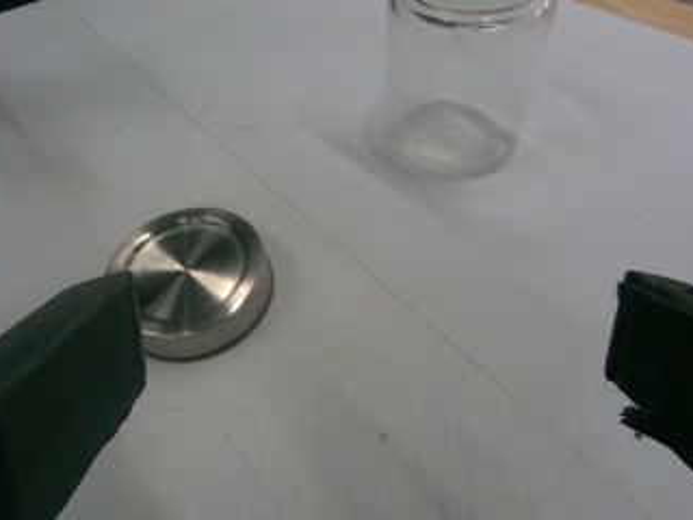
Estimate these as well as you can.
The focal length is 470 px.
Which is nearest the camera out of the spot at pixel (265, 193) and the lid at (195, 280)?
the lid at (195, 280)
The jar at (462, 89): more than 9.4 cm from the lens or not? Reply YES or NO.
YES
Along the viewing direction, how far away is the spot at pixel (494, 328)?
approx. 20.2 cm
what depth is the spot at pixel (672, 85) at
approx. 30.1 cm
